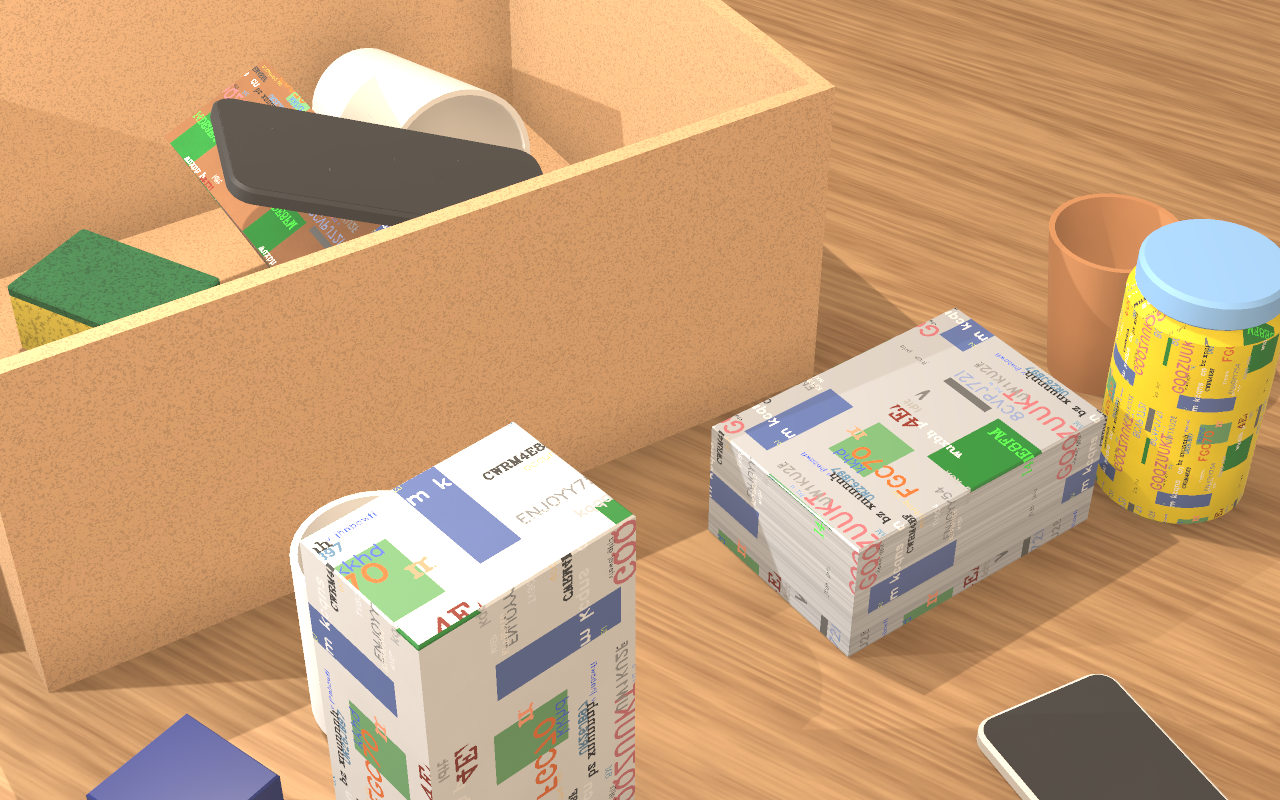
Query: Estimate depth: the phone at pixel (353, 164). Answer in inches. Format: JSON
Result: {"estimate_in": 36.4}
Query: How far from the camera would you say the cup at pixel (1092, 286) is? Answer in inches. Format: JSON
Result: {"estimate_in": 38.5}
Query: The spot at pixel (557, 62) or the box at pixel (902, 477), farther from camera? Format: JSON
Result: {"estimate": "spot at pixel (557, 62)"}
Query: Find the distance between the jar at pixel (1191, 371) and the camera. Answer in inches. Format: JSON
Result: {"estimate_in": 35.1}
Query: Tell me the distance from the viewpoint to the spot at pixel (226, 517). Answer in inches. Format: JSON
Result: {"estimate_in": 34.3}
Query: Along the viewing direction, how far away is the spot at pixel (639, 10)? Answer in inches. Format: JSON
Result: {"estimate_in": 41.1}
Query: In terms of distance to the camera, which is greater: the spot at pixel (95, 84) or the spot at pixel (225, 547)? Format: JSON
Result: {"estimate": "spot at pixel (95, 84)"}
Query: What's the distance between the cup at pixel (1092, 286) and the box at pixel (902, 477)? Answer in inches. Format: JSON
Result: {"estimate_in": 6.4}
